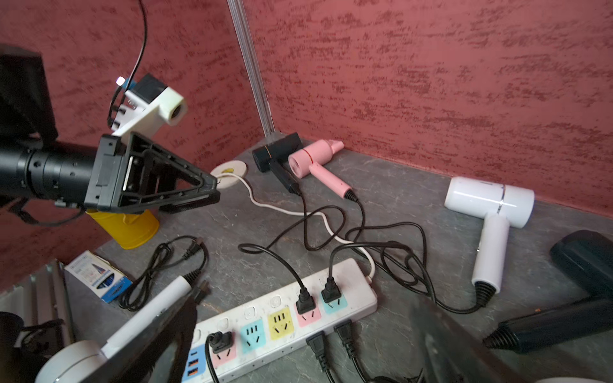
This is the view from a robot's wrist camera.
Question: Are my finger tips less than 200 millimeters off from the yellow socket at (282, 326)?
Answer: No.

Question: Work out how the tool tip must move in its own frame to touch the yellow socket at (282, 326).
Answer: Left 31 millimeters, down 217 millimeters, forward 130 millimeters.

